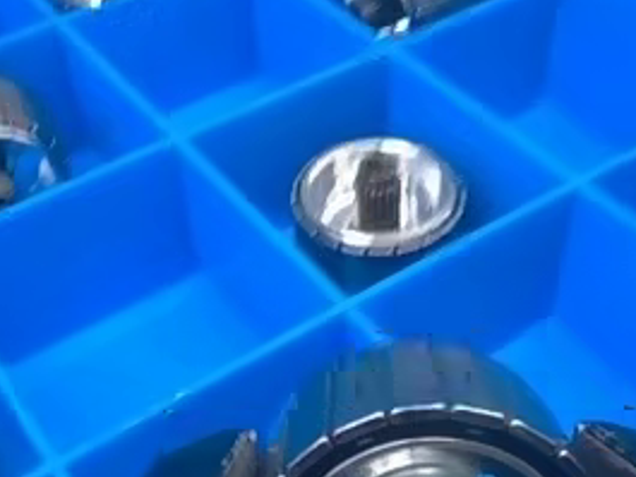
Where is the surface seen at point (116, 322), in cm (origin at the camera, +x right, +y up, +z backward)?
(-4.1, -1.7, -19.2)

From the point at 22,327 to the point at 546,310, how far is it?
10.3 centimetres

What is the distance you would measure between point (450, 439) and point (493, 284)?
80 millimetres

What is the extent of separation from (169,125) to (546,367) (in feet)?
0.287

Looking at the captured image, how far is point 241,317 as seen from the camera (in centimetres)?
19.0

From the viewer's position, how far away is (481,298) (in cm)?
17.2

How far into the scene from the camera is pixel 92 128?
0.729 ft

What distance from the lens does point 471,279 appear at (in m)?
0.167

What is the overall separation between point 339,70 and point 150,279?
0.190 ft

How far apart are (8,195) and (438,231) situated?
0.093 metres

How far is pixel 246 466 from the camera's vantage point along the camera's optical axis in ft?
0.321

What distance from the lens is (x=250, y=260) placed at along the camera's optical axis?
0.178 m

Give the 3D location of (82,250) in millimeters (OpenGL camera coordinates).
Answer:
(-46, -3, -185)

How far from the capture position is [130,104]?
7.87 inches

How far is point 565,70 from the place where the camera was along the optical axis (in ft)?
0.759

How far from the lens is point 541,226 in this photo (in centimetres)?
17.0

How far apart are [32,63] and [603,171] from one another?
12.7cm

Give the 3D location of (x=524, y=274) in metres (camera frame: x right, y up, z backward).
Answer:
(0.038, -0.007, -0.174)
